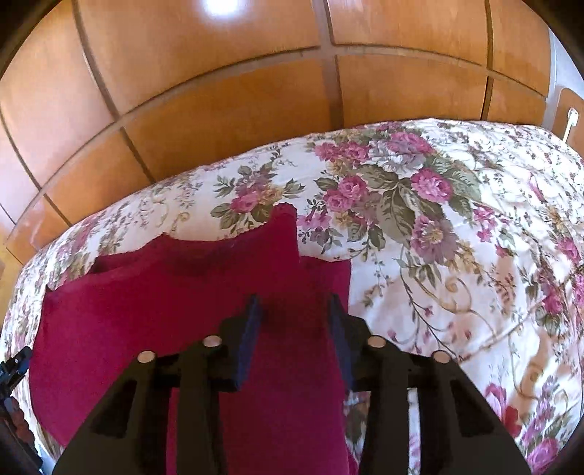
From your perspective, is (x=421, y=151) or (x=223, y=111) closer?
(x=421, y=151)

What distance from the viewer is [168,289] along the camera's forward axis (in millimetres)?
167

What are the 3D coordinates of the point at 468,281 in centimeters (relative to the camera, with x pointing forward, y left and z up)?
(15.0, -15.5, -3.2)

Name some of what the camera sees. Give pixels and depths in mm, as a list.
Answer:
- wardrobe [219,91]: 293 mm
- garment [164,299]: 159 mm

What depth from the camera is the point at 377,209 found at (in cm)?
21.5

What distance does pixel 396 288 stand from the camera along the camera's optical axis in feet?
0.54

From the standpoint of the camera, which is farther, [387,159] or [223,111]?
[223,111]

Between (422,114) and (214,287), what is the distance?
1.571ft

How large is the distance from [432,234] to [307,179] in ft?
0.49

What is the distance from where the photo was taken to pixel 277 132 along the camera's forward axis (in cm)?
37.1

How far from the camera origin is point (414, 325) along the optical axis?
0.14 meters

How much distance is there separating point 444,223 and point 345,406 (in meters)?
0.19

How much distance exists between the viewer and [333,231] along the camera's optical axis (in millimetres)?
208

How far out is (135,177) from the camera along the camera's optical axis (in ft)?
1.27

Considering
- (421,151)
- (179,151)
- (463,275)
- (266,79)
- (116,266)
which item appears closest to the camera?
(463,275)

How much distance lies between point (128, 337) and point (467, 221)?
34.5 centimetres

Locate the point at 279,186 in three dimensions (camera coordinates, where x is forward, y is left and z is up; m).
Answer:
(0.253, 0.014, 0.068)

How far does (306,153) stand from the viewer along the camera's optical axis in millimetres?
281
